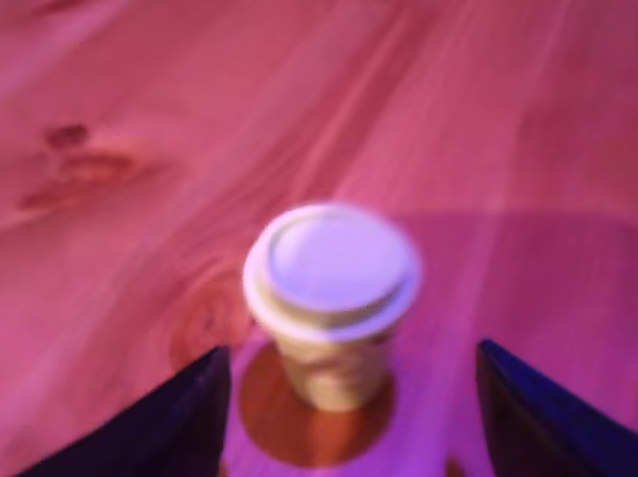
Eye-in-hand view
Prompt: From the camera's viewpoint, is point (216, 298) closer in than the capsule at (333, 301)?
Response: Nope

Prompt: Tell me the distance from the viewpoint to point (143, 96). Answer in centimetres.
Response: 25.3 cm

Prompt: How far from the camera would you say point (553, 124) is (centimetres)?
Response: 23.0 cm

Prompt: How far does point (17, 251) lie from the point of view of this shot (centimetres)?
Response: 19.9 cm

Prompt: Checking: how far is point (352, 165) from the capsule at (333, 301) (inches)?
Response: 4.1 in

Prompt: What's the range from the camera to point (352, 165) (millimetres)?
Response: 220 mm

